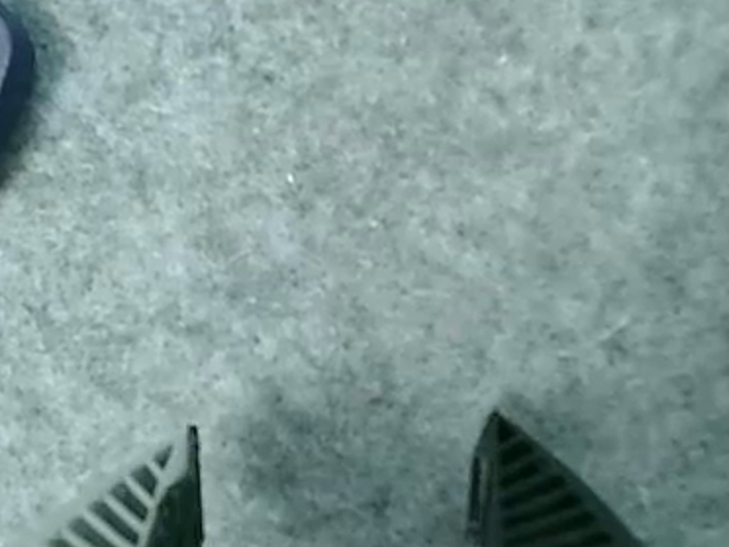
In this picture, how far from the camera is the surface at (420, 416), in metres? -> about 0.122 metres
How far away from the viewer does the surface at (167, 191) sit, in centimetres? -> about 12.2 centimetres
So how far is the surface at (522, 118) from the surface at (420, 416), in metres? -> about 0.042 metres
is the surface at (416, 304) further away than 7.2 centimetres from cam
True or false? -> true
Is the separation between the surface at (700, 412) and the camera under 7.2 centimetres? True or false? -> false
